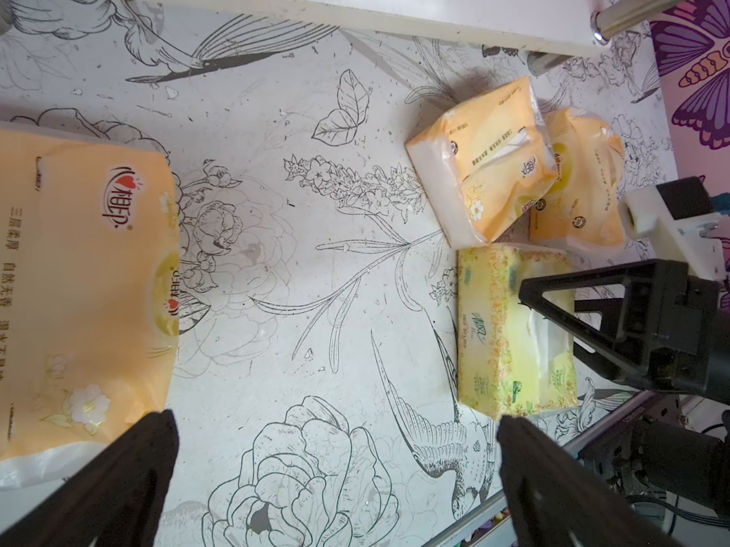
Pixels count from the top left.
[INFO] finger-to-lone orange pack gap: 13.6 centimeters
